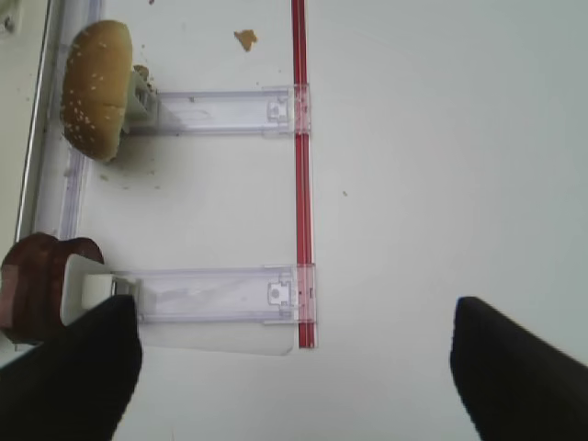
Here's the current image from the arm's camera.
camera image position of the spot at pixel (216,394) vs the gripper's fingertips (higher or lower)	lower
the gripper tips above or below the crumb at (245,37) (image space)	below
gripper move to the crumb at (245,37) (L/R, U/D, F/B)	3.8 cm to the left, then 6.8 cm up, then 28.0 cm forward
